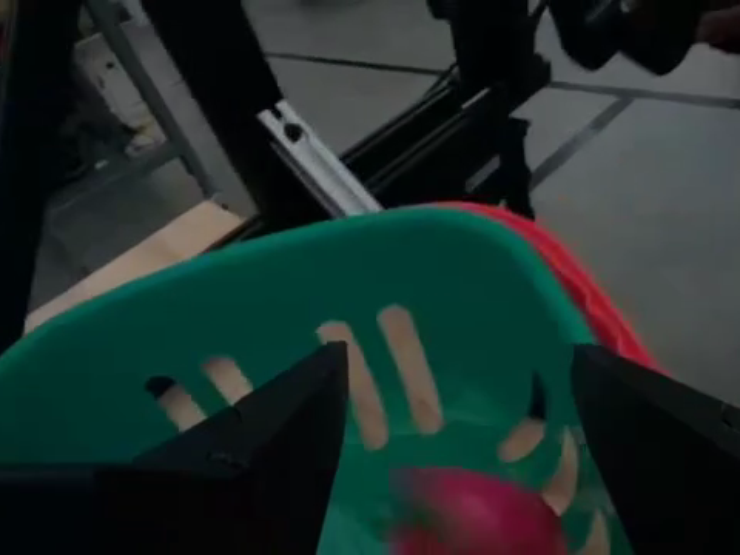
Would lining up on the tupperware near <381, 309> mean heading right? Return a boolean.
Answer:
false
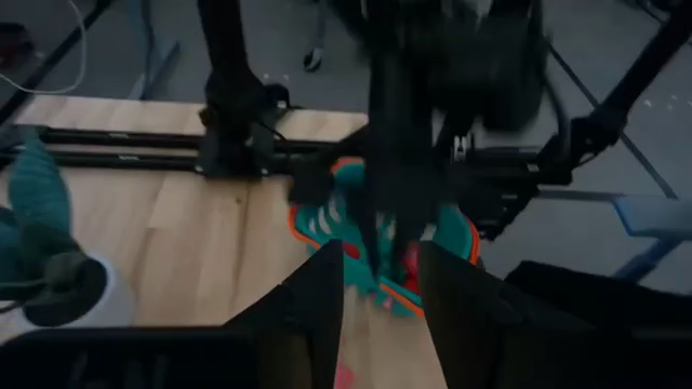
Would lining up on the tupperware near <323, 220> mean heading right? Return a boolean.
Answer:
false
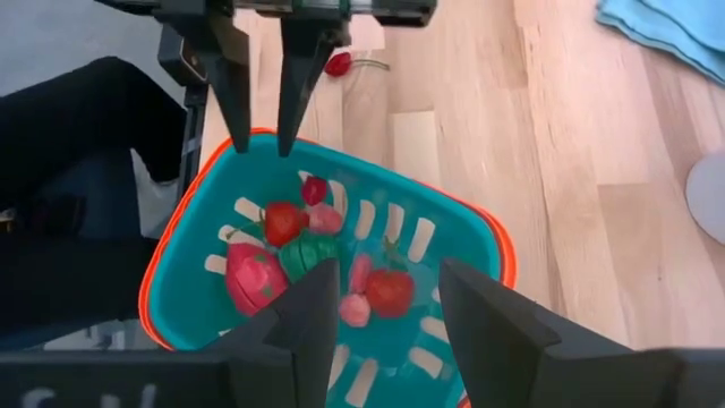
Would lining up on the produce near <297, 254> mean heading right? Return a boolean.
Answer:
false
